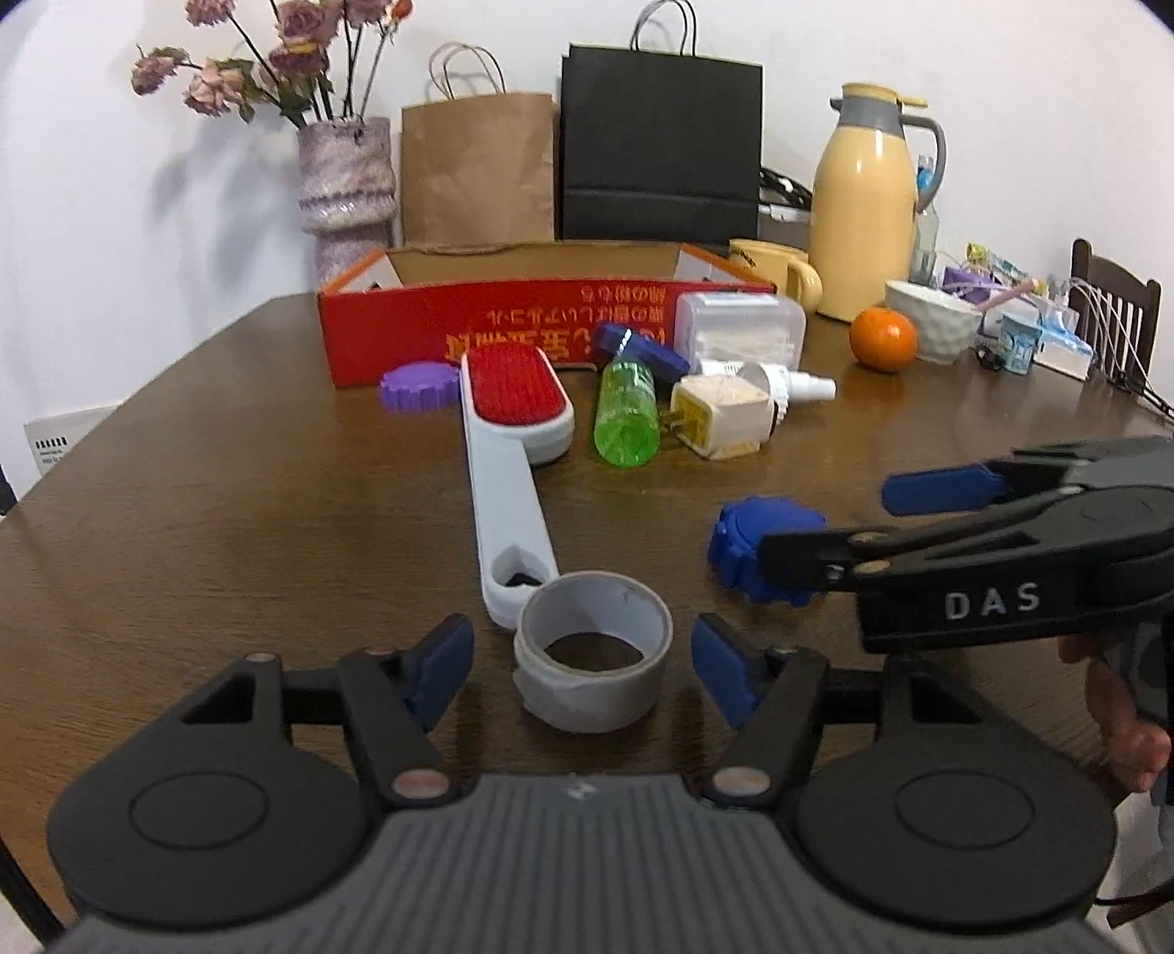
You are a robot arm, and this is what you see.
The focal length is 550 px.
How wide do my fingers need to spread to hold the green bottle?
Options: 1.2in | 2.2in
1.2in
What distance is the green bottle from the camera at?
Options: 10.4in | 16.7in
10.4in
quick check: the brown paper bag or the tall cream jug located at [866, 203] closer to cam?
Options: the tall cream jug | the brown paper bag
the tall cream jug
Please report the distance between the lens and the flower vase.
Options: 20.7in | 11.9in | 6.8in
20.7in
